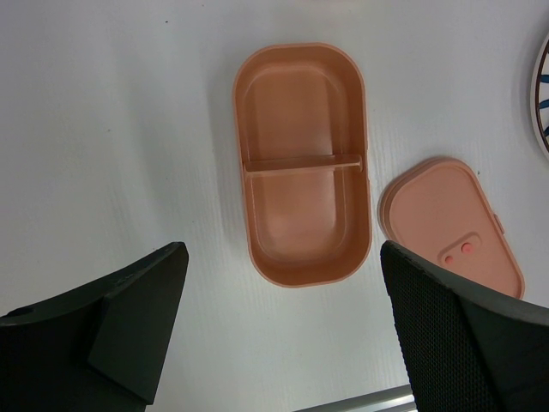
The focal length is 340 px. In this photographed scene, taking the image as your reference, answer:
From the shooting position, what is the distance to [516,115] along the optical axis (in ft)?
1.048

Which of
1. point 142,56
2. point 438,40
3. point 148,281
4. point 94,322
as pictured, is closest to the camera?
point 94,322

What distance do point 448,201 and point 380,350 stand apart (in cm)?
16.5

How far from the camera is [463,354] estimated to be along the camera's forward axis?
0.261 ft

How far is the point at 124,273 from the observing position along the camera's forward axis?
0.106 m

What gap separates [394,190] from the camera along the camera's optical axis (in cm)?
31.2

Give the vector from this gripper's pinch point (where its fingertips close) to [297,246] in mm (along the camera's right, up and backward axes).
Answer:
(16, -18, -162)

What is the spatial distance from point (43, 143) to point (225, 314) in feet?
0.705

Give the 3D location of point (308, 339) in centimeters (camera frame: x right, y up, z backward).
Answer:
(2.9, -13.1, -33.0)

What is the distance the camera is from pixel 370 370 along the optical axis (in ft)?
1.129

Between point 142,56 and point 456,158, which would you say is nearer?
point 142,56

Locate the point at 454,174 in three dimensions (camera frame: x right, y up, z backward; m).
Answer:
(0.165, 0.030, -0.314)

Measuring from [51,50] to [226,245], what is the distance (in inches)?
8.34

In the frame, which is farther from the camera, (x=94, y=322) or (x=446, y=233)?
(x=446, y=233)

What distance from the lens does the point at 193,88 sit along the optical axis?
0.282 metres

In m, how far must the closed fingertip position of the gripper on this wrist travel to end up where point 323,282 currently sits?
0.146

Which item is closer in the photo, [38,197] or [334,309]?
[38,197]

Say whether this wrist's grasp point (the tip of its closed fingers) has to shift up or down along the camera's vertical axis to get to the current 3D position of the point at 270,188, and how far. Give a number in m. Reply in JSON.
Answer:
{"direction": "up", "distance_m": 0.035}

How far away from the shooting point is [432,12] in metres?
0.295

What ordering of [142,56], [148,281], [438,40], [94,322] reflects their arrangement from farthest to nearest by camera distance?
[438,40] > [142,56] > [148,281] > [94,322]

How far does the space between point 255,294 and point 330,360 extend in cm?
10.6

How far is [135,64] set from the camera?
0.897 feet

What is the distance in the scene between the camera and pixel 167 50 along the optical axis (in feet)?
0.901

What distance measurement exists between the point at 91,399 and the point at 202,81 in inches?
9.98

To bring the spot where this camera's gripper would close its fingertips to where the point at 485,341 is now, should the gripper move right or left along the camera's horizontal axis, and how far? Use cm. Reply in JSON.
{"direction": "right", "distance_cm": 4.3}

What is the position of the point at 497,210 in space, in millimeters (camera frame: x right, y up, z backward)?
(219, -4, -333)

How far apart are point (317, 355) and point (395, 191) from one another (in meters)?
0.178
